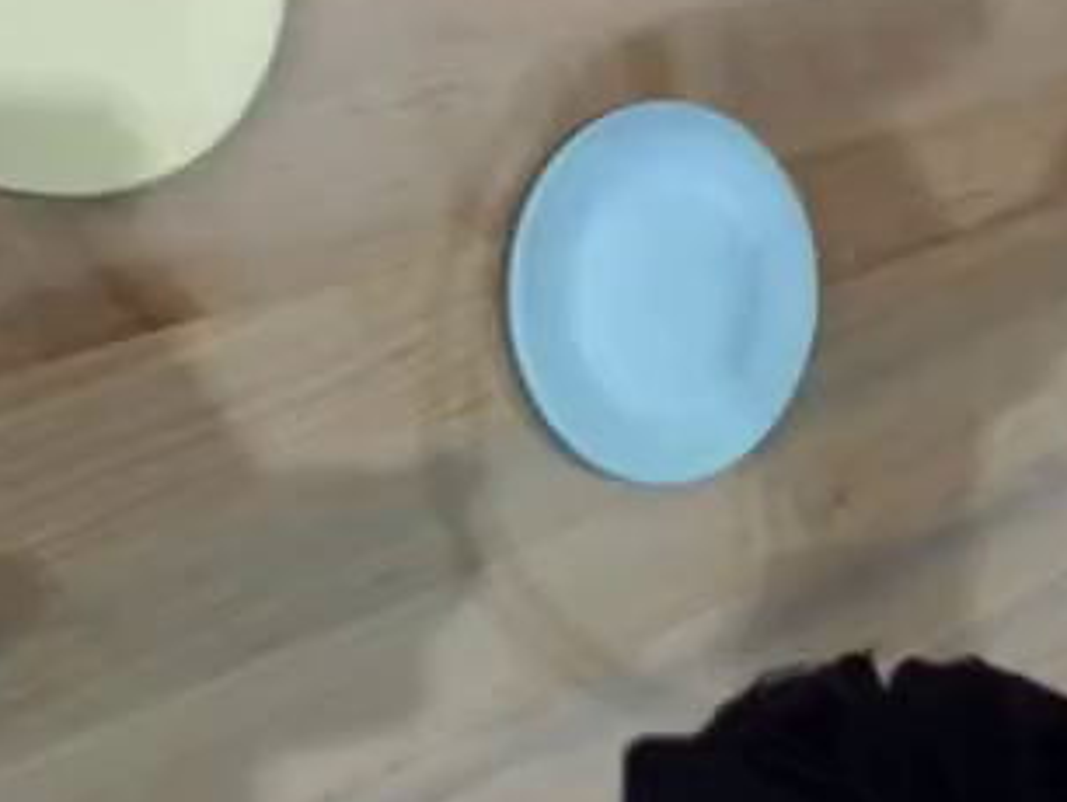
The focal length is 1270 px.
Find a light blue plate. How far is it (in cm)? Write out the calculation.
Location: (664, 287)
Endpoints: (662, 102), (662, 482)
Size in the image = 482 - 102 = 380 px
Real size: about 11.4 cm
Depth = focal length * real size / size in the image = 1270 * 11.4 / 380 = 38.1 cm
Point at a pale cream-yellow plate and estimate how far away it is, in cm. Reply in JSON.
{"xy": [15, 54], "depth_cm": 29.2}
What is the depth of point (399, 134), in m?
0.347
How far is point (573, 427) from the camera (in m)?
0.383
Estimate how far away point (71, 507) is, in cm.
31.8
